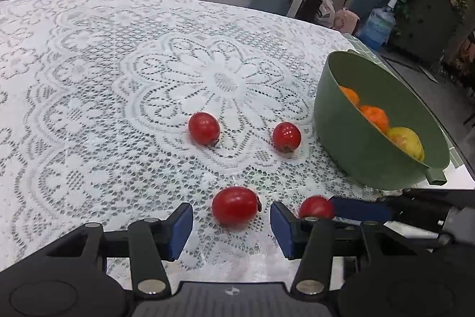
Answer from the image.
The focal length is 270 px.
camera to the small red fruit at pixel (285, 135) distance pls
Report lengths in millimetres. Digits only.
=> 263
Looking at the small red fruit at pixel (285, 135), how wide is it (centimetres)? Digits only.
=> 3.0
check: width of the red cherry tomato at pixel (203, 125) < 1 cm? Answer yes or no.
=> No
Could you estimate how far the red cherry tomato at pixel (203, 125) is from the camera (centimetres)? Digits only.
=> 23.7
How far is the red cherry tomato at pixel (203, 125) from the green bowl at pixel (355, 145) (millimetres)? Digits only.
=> 145
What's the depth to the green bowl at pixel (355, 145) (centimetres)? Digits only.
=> 23.9
